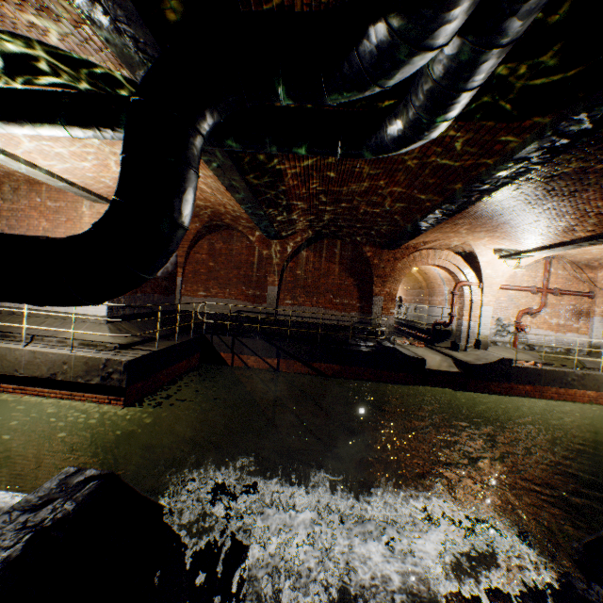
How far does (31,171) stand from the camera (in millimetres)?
7117

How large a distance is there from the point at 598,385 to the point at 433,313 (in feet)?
28.4

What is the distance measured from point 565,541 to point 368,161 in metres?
13.2

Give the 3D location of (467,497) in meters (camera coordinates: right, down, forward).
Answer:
(6.08, 7.15, 11.03)

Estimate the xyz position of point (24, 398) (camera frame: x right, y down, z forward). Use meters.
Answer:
(-6.84, 2.39, 7.46)

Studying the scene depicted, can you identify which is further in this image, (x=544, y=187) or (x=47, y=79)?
(x=544, y=187)

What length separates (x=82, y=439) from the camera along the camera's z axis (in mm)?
7555

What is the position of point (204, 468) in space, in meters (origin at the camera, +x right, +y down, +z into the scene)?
(-3.58, 6.21, 11.19)

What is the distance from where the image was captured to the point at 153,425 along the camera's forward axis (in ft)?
29.5

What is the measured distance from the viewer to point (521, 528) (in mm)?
10055

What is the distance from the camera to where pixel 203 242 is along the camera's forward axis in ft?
48.1

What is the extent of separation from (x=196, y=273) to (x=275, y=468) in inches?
368

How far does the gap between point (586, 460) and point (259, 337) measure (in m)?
13.9

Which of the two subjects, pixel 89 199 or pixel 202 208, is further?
pixel 202 208

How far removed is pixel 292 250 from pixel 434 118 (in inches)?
431

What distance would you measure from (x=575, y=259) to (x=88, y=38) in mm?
17451

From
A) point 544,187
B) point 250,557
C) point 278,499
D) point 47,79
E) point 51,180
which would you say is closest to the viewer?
point 47,79

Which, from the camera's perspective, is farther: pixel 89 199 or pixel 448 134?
pixel 89 199

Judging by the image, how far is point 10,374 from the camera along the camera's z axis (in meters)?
7.53

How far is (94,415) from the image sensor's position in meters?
6.86

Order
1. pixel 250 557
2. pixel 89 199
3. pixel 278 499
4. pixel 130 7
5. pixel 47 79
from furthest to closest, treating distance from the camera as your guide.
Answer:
pixel 278 499 → pixel 89 199 → pixel 250 557 → pixel 47 79 → pixel 130 7

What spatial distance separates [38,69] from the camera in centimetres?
420

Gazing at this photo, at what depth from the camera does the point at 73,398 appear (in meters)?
7.54
